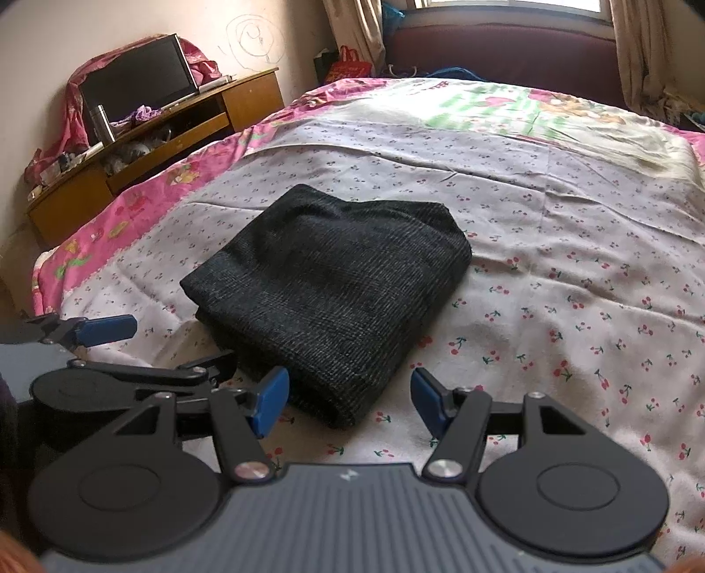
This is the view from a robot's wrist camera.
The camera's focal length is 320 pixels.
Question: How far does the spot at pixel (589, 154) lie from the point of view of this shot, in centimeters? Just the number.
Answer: 44.8

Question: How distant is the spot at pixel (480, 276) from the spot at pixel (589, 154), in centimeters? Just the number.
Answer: 43.7

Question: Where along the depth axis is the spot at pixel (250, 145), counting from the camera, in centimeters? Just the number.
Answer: 77.6

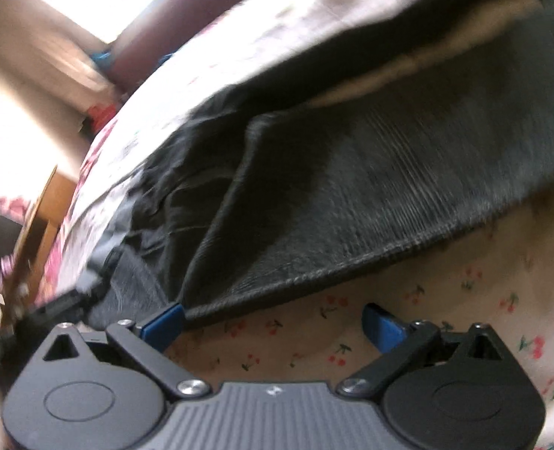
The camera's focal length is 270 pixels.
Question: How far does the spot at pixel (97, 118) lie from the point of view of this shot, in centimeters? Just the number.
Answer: 199.2

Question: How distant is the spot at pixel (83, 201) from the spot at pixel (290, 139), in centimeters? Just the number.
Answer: 67.5

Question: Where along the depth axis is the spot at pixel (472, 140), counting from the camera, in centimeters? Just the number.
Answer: 14.3

